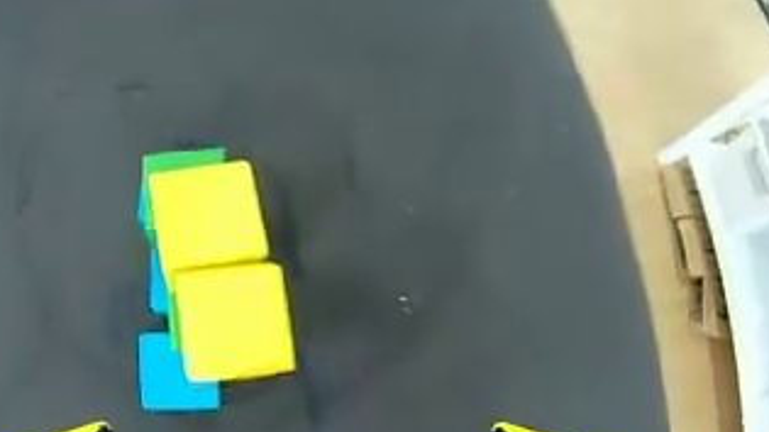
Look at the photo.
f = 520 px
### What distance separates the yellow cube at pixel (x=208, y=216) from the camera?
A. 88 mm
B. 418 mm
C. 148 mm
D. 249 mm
C. 148 mm

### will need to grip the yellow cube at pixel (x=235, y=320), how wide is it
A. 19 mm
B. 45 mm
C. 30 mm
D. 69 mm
C. 30 mm

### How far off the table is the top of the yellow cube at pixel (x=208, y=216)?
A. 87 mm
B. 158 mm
A. 87 mm

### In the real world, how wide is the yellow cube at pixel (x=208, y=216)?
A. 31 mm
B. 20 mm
A. 31 mm

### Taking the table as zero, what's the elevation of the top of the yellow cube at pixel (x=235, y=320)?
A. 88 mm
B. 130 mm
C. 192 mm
A. 88 mm

